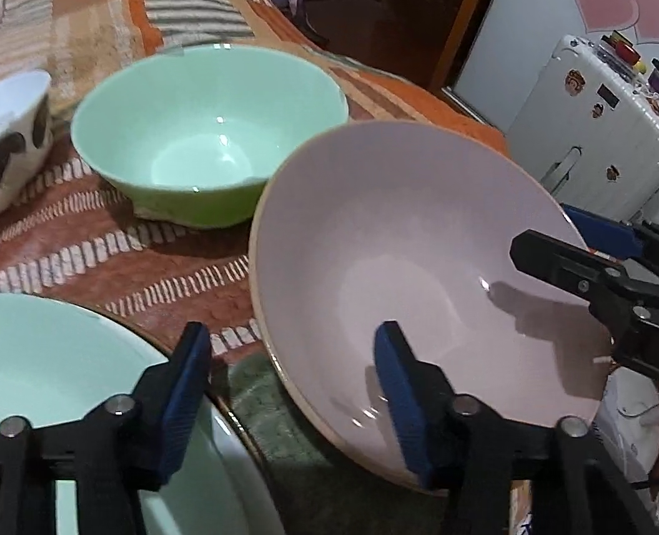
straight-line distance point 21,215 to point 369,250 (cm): 19.3
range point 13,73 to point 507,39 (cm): 130.2
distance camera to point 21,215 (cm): 16.4
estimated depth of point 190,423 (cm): 9.0
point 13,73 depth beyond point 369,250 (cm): 5.0
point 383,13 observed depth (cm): 188.1
